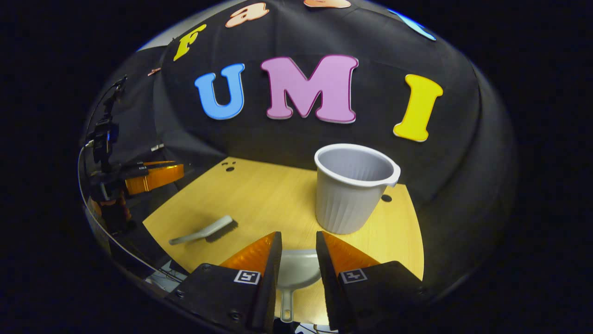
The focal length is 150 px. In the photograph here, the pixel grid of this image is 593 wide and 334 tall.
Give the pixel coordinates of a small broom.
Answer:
[204,232]

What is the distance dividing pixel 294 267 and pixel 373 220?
0.32 m

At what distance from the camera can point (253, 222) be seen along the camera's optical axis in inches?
18.43

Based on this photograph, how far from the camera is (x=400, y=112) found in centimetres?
38.7

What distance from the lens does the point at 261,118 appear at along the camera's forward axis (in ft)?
1.99

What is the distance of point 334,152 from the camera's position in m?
0.41

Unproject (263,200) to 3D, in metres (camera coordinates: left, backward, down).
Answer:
(0.135, -0.568, 0.133)

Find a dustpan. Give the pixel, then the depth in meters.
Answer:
[299,271], 0.298 meters

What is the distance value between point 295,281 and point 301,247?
128mm

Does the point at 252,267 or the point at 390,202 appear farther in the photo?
the point at 390,202

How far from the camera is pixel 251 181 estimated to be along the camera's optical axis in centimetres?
68.3

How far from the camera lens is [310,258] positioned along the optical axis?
33.2cm

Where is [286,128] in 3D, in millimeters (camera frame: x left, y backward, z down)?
(48, -610, -203)

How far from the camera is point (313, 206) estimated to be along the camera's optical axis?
0.54 meters

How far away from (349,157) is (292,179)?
0.34 m

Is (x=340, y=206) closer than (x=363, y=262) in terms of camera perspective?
No

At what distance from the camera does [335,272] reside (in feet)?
0.24

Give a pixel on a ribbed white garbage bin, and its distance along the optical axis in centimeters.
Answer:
[352,195], 29.0 centimeters

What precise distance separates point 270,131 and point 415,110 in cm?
61.1

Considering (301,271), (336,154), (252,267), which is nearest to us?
(252,267)
